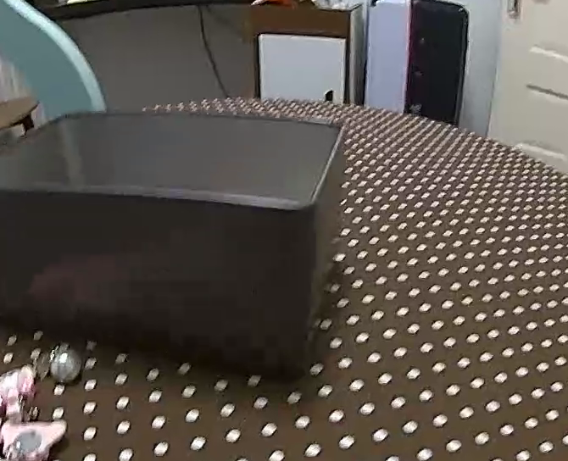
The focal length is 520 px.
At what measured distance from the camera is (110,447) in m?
0.150

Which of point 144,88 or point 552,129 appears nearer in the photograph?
point 552,129

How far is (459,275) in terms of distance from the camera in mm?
250

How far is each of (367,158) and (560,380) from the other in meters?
0.233

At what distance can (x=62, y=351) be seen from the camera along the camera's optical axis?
0.176m

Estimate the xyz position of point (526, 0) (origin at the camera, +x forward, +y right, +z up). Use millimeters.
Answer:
(1752, 954, 942)

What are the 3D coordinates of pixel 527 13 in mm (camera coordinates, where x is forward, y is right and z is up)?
(1775, 963, 892)

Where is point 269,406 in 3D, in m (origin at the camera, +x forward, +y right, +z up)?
(0.170, -0.004, -0.059)

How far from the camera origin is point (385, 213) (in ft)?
1.005

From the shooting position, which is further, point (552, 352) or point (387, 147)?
point (387, 147)

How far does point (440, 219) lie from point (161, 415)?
8.12 inches

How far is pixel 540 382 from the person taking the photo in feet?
0.610

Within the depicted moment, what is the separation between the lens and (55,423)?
0.513ft

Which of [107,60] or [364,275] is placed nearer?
[364,275]

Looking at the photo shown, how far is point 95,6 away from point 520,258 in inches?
74.52

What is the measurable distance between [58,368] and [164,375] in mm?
39

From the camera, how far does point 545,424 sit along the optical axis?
0.546ft

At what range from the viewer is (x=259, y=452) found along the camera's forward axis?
0.152 metres

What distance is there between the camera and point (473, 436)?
6.35 inches

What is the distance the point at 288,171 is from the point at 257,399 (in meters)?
0.097

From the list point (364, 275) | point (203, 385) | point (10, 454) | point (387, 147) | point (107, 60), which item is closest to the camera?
point (10, 454)

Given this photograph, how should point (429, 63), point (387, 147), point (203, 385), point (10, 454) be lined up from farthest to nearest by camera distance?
point (429, 63) → point (387, 147) → point (203, 385) → point (10, 454)

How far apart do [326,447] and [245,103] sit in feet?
1.364
